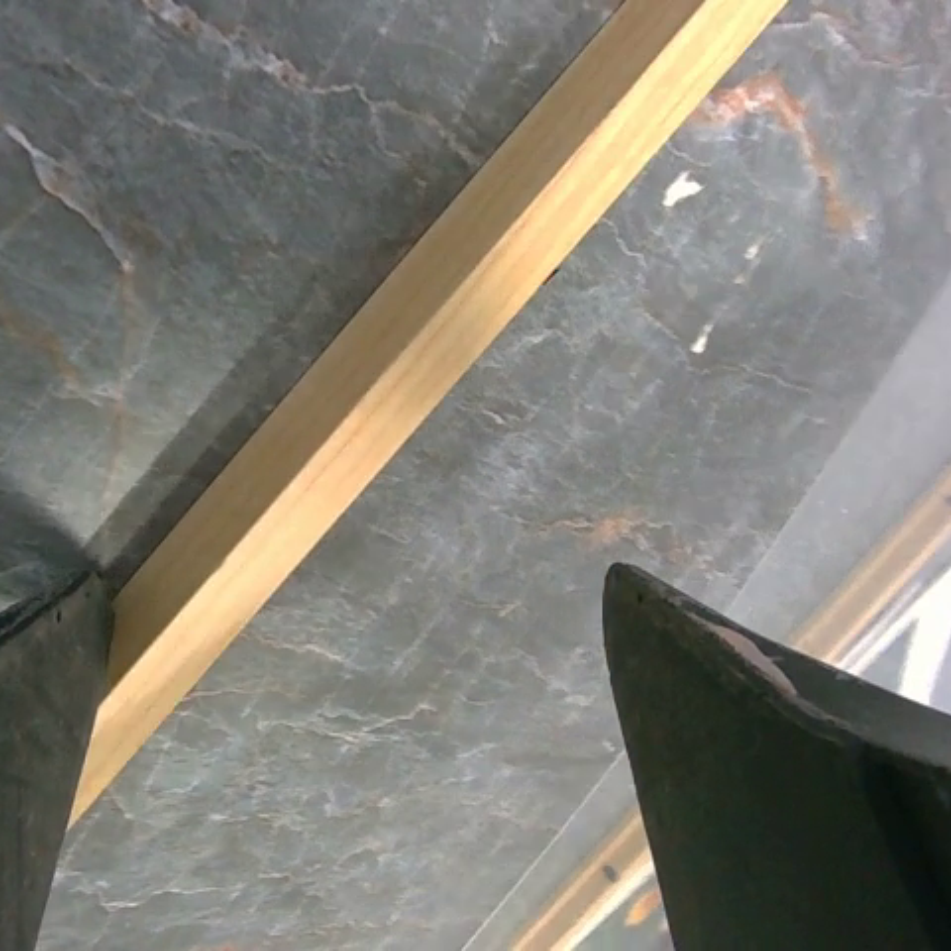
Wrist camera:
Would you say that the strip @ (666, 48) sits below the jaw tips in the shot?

No.

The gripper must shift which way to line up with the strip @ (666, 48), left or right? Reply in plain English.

The side of the gripper that the strip @ (666, 48) is on is the right.

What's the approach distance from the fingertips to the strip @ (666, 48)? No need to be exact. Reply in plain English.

The fingertips would draw level with the strip @ (666, 48) after a forward move of 7 centimeters.

